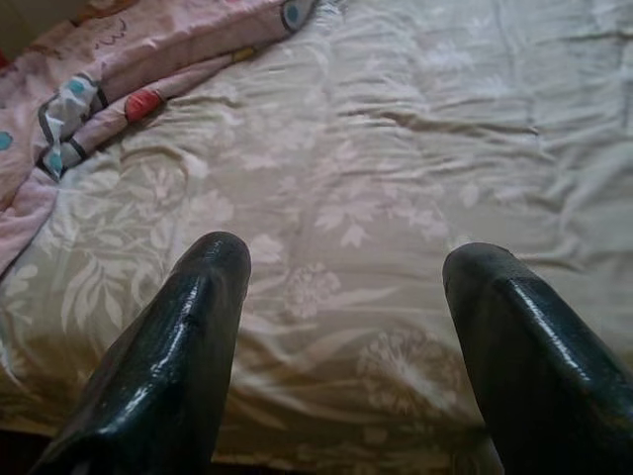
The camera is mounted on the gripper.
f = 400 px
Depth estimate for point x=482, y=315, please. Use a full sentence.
The camera depth at point x=482, y=315 is 81 millimeters.

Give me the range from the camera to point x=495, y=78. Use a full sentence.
The range from the camera to point x=495, y=78 is 562 millimeters.

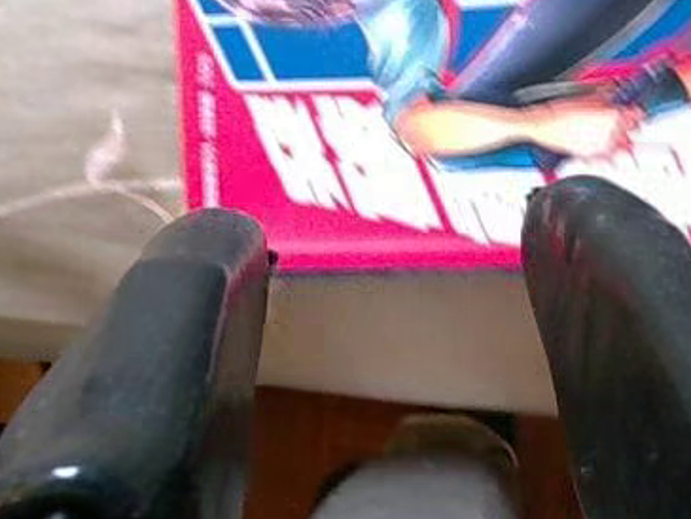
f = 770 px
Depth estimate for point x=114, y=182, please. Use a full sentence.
The camera depth at point x=114, y=182 is 235 millimeters.

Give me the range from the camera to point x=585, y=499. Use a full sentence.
The range from the camera to point x=585, y=499 is 78 millimeters.

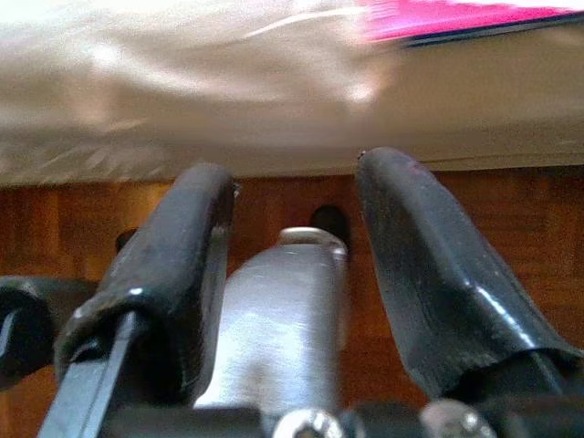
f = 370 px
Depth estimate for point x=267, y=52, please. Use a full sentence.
The camera depth at point x=267, y=52 is 228 millimeters.

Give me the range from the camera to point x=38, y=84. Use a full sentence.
The range from the camera to point x=38, y=84 is 257 millimeters.

